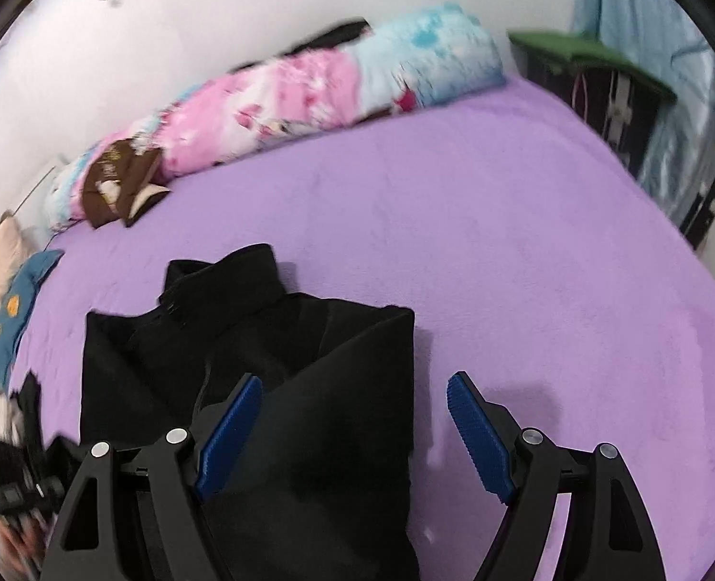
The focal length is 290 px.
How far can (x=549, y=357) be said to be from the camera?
20.0 cm

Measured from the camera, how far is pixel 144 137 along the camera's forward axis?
70.5 cm

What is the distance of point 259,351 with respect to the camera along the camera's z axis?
0.255 m

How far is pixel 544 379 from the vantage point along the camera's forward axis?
7.59 inches

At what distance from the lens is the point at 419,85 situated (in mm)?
513

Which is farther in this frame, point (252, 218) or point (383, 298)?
point (252, 218)

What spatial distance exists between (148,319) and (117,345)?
0.199 ft

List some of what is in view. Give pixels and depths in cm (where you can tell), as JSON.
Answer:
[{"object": "blue pillow", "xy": [12, 317]}, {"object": "brown cushion", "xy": [122, 184], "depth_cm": 60.2}, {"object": "garment", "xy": [274, 346], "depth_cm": 25.4}]

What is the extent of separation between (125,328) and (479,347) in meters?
0.434

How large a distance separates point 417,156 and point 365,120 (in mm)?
225

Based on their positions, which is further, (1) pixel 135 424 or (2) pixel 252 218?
(2) pixel 252 218

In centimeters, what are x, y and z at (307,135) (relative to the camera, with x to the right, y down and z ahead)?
(-10.8, -34.4, 58.7)

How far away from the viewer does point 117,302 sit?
0.412 meters

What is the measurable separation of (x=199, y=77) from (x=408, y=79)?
0.822m

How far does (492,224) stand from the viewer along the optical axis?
0.298 m

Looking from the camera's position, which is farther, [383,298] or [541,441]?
[383,298]

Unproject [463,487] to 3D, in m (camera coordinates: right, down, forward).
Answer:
(0.077, 0.140, 0.168)

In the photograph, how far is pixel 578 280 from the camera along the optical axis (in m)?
0.222
